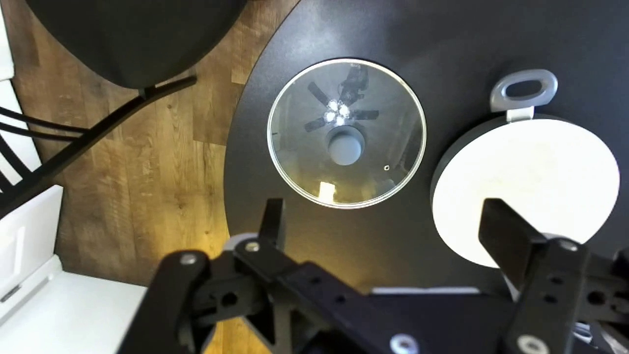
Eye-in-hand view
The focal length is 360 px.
**For the lid seen at (346,128), is its width over 0.1 meters? Yes or no?**
yes

